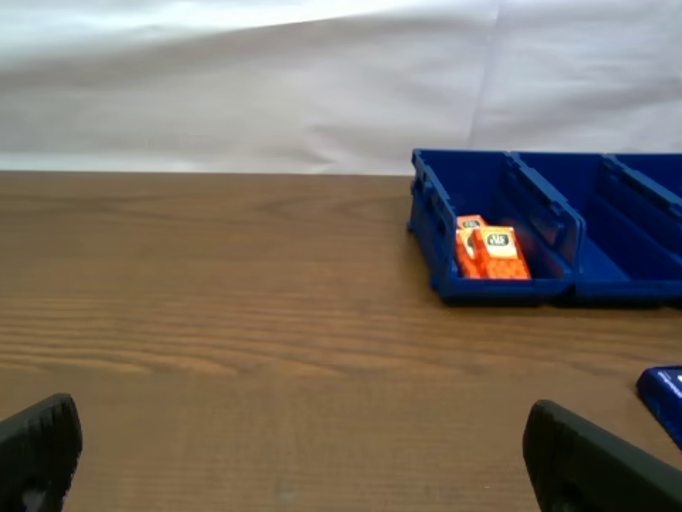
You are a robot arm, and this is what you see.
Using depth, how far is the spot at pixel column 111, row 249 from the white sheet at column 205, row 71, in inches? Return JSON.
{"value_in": 9.1}
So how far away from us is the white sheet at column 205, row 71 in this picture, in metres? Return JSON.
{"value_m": 0.514}
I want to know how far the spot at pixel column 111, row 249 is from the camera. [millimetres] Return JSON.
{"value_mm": 433}
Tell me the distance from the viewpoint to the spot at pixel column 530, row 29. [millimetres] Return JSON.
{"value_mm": 526}
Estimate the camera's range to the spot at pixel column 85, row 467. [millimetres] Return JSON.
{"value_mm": 247}
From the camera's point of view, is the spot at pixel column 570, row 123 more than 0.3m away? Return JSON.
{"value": true}
